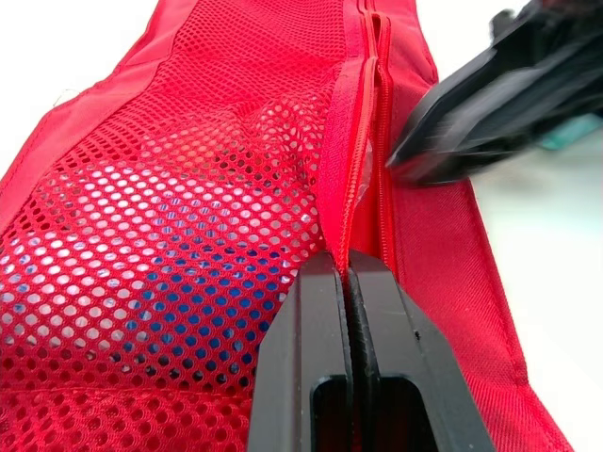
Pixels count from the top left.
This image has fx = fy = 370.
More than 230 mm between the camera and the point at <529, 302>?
no
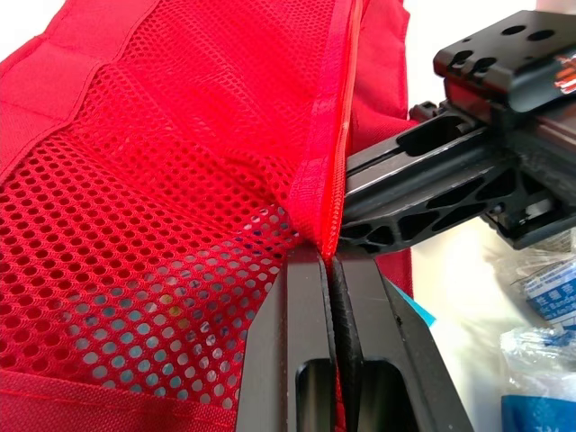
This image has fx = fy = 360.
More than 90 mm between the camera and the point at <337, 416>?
no
